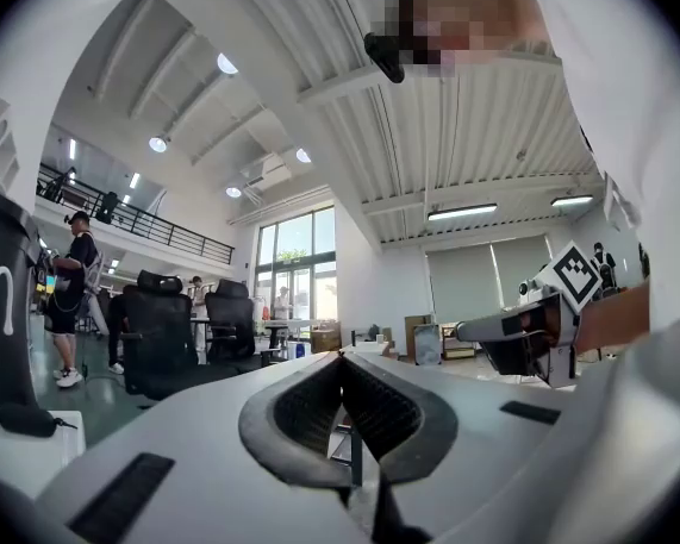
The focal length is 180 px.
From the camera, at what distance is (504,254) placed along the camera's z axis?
12.340ft

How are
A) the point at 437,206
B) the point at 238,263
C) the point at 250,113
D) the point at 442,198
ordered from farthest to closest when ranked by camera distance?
the point at 238,263 → the point at 250,113 → the point at 437,206 → the point at 442,198

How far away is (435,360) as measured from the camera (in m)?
3.303

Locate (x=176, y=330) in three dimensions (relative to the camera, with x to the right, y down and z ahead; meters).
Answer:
(-1.139, 0.421, 0.974)

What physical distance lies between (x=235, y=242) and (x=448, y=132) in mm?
7443

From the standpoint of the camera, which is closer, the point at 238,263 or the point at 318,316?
the point at 318,316

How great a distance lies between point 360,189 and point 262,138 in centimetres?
419.1

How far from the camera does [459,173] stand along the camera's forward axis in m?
2.124

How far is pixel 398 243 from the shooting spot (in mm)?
4508

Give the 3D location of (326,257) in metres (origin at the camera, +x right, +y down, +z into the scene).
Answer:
(-0.398, -0.435, 5.416)

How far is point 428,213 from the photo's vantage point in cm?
282.5

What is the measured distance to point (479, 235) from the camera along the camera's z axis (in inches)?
154.05

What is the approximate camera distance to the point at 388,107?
4.285 feet

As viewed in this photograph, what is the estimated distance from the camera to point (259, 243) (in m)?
6.491

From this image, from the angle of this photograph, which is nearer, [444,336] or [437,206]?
[437,206]

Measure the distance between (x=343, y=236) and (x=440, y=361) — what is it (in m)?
3.987

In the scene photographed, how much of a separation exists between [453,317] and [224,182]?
8.626 m

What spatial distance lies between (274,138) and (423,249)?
5339 mm

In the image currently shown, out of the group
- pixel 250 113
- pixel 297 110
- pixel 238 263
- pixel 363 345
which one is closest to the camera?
pixel 297 110

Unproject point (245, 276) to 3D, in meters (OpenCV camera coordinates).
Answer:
(-3.380, 0.188, 6.033)

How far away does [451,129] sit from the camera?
1458mm

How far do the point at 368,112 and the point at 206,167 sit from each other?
21.042 feet

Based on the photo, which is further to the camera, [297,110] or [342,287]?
[342,287]
